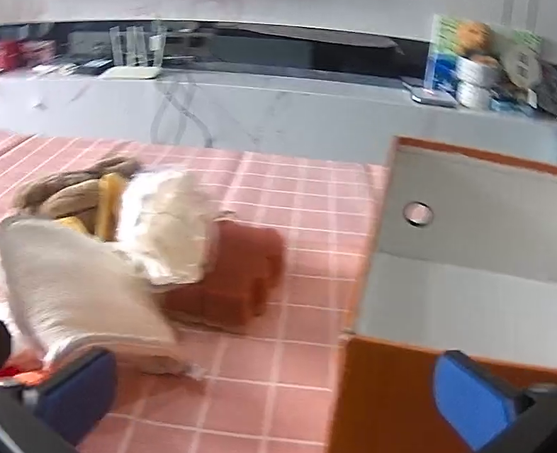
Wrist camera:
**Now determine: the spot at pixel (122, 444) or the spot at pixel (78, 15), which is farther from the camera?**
the spot at pixel (78, 15)

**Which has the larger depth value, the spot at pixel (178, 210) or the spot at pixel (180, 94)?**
the spot at pixel (180, 94)

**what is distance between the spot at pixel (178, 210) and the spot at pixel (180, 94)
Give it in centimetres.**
approx. 143.7 centimeters

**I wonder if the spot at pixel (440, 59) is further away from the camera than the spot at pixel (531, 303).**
yes

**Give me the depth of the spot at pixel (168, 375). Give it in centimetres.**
approx. 32.5 centimeters

